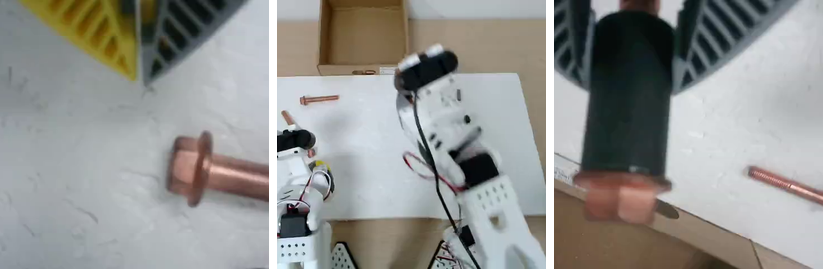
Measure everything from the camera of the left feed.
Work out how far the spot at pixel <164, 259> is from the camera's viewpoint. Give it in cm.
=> Roughly 14.7 centimeters
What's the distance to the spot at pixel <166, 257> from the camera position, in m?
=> Roughly 0.147 meters
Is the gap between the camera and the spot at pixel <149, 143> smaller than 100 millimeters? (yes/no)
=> No
